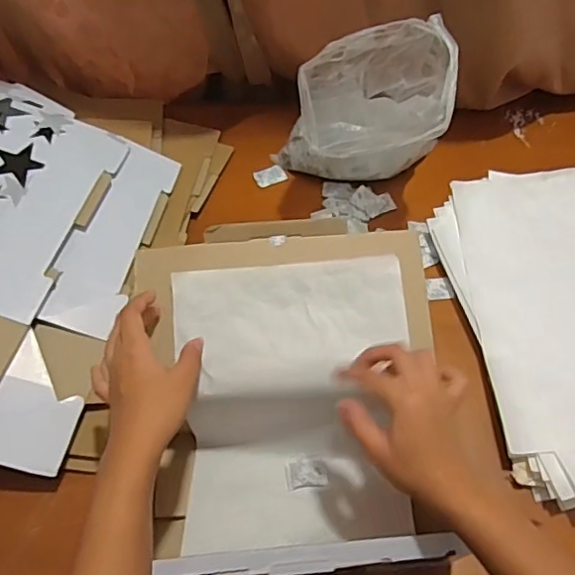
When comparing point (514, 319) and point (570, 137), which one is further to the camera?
point (570, 137)

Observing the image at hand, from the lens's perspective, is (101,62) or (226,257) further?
(101,62)

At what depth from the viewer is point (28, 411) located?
1.844 feet

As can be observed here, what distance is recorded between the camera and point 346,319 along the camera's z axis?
0.53m

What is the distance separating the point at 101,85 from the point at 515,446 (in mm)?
721

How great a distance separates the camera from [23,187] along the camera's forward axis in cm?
65.8

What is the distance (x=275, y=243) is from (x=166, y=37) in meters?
0.38

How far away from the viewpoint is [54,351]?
593 mm

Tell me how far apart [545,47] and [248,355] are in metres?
0.56

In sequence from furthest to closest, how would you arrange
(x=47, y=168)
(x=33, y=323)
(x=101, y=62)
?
1. (x=101, y=62)
2. (x=47, y=168)
3. (x=33, y=323)

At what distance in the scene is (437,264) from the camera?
2.262 ft

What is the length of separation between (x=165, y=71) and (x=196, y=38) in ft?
0.26

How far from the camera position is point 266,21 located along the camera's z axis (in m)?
0.72

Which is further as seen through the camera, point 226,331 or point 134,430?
point 226,331

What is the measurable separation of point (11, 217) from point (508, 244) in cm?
57.9

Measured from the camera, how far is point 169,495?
0.56 meters

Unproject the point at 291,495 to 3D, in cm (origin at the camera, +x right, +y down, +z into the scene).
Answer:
(0.5, 20.6, 56.1)

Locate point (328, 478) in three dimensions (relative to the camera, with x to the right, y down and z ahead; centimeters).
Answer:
(4.1, 19.0, 56.4)

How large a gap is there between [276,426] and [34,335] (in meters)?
0.27

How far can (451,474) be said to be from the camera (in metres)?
0.40

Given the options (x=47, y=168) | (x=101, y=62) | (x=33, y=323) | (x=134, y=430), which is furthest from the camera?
(x=101, y=62)

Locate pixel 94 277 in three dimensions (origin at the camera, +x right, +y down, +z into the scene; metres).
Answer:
(-0.219, -0.012, 0.646)

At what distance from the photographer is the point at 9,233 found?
2.037ft
